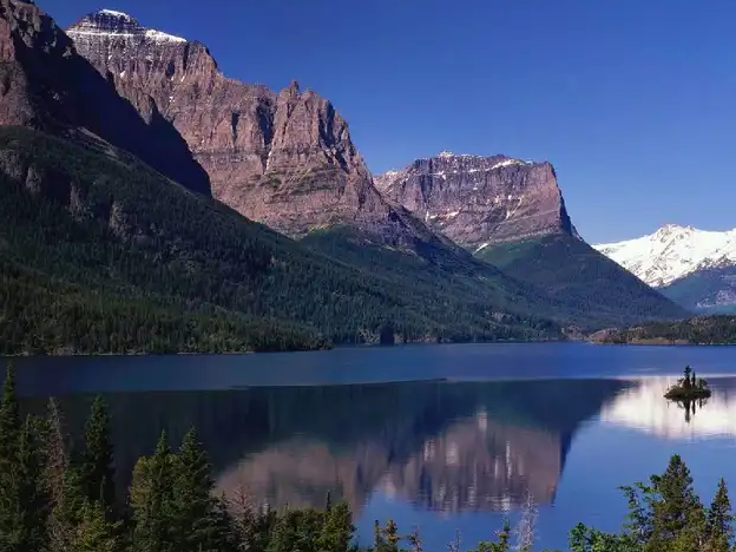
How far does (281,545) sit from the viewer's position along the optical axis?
243 ft

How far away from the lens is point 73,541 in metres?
74.1

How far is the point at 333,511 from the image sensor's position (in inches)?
2959

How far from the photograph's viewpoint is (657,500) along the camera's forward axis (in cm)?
7197

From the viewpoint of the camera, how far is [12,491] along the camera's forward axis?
8139 centimetres

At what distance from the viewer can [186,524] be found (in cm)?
8038

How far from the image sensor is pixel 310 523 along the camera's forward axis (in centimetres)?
7863

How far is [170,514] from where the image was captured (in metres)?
79.6
